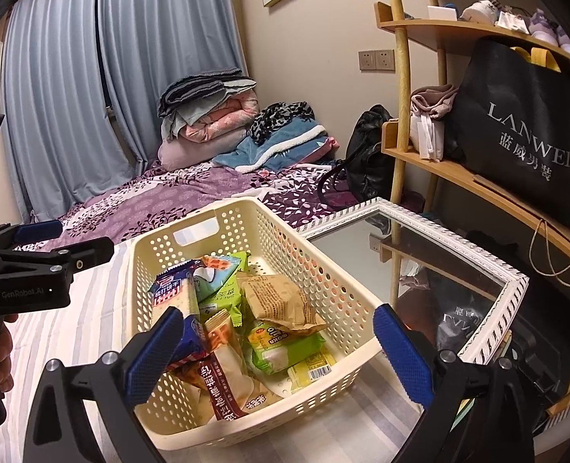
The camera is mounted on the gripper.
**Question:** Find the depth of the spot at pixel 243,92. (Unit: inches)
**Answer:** About 45.0in.

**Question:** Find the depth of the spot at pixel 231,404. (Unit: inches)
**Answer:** About 5.4in.

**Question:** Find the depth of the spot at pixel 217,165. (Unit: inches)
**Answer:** About 45.8in.

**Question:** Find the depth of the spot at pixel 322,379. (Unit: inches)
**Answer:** About 4.6in.

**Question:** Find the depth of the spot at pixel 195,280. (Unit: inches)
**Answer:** About 9.3in.

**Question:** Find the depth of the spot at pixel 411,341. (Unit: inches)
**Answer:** About 2.9in.

